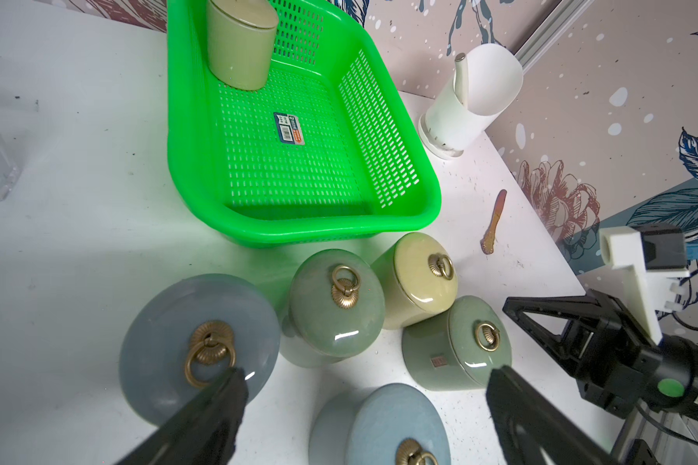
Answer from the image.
Input: Based on the image, should the gripper go right or left to line up with the bright green basket near (351,185)?
[A] right
[B] left
Output: B
Input: The gripper should line up with the sticker near (286,122); which way should it move sideways?
[A] right
[B] left
Output: B
Input: If the robot picked up the tea canister near (206,327), which way would it have to carry it in the image to reach the bright green basket near (351,185), down or up?
[A] down
[B] up
Output: B
Input: Using the tea canister near (206,327) as the baseline, is the sticker near (286,122) closer to the camera or farther from it?
[A] farther
[B] closer
Output: A
Input: The tea canister near (206,327) is fixed in place; which horizontal direction should the bright green basket near (351,185) be shifted to reach it?
[A] right
[B] left
Output: B
Input: In the photo, compared with the sticker near (286,122), is the tea canister near (206,327) down or up?
[A] down
[B] up
Output: A
Input: Moving forward 14 centimetres, would the gripper's fingertips stop short of the bright green basket near (351,185)?
[A] Yes
[B] No
Output: A
